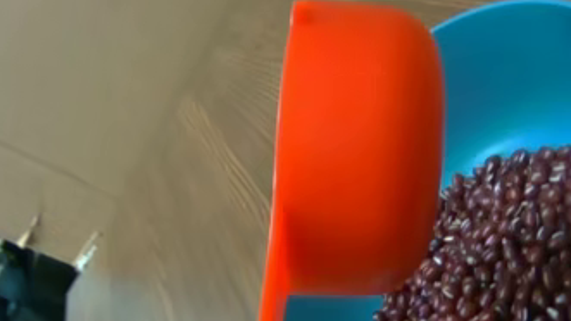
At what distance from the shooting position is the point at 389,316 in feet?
0.805

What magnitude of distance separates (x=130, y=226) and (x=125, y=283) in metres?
0.123

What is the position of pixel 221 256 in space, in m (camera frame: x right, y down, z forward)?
(-0.062, 0.094, 0.545)

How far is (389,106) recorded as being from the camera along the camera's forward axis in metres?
0.096

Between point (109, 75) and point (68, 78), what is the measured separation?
6.4 centimetres

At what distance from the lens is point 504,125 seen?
9.55 inches

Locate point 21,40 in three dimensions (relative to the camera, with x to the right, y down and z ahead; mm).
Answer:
(-402, -182, 857)

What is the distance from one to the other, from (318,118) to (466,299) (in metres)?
0.142

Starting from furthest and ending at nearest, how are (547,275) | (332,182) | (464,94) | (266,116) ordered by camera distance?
(266,116), (464,94), (547,275), (332,182)

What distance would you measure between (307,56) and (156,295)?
0.588 metres

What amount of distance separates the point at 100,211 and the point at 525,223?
0.888m

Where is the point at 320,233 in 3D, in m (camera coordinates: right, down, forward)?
(0.006, 0.013, 0.096)

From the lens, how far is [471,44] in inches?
8.71

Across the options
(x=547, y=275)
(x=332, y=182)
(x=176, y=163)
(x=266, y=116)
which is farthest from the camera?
(x=176, y=163)

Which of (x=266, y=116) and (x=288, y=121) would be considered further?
(x=266, y=116)

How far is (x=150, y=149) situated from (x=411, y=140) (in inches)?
35.46

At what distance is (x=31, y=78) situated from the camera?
0.881m

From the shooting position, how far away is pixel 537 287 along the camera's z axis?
0.629 feet

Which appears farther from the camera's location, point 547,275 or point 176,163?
point 176,163

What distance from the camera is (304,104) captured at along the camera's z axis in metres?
0.096

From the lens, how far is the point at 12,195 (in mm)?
935

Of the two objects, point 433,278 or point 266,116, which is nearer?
point 433,278

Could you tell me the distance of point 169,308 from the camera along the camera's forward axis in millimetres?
591
